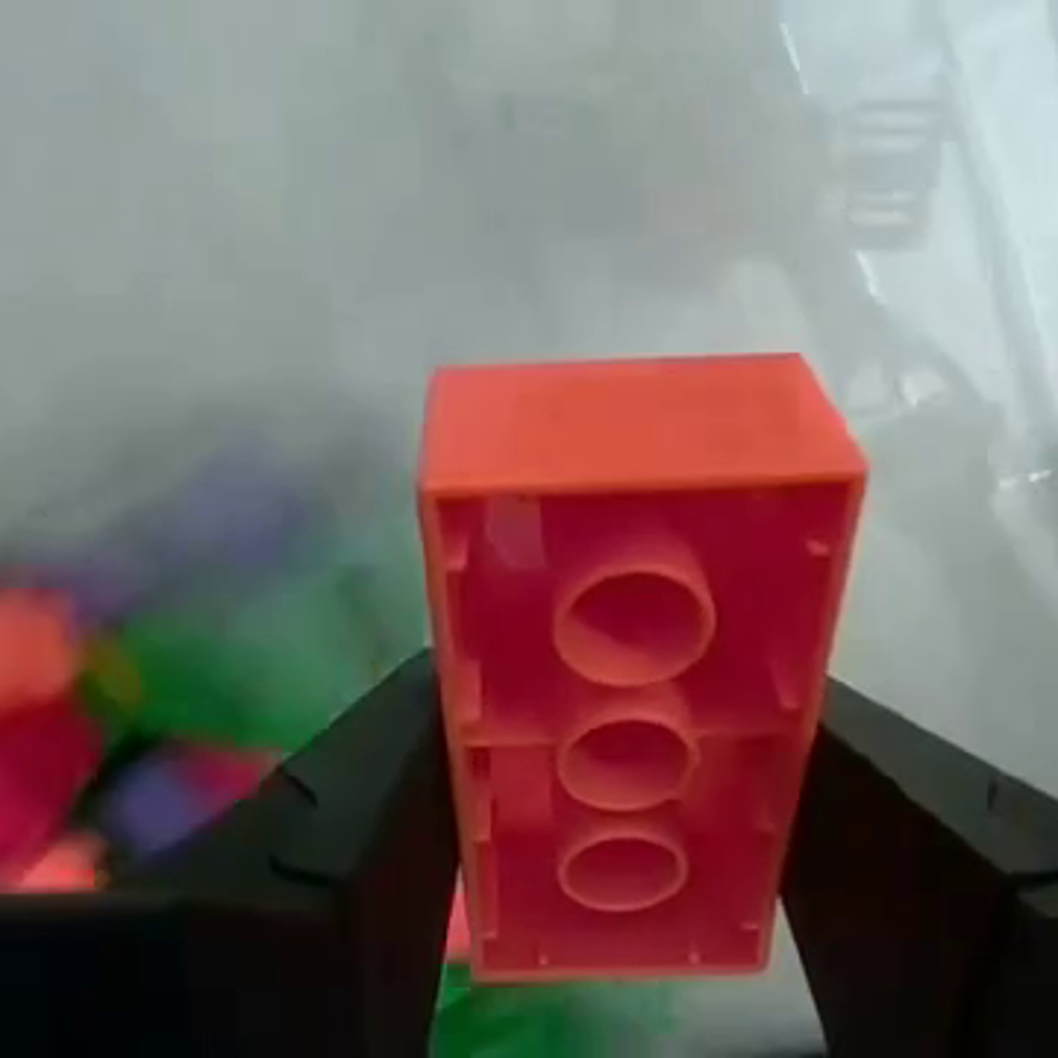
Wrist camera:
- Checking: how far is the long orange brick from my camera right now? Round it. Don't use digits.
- Eight centimetres
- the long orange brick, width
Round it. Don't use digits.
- Three centimetres
